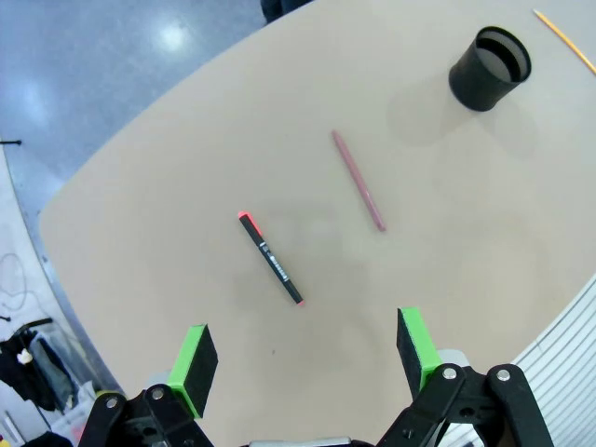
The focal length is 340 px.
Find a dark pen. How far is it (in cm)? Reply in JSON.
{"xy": [271, 258], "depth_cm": 40.9}
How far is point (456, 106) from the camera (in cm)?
41.3
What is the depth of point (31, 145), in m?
1.51
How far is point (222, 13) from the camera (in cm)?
145.0
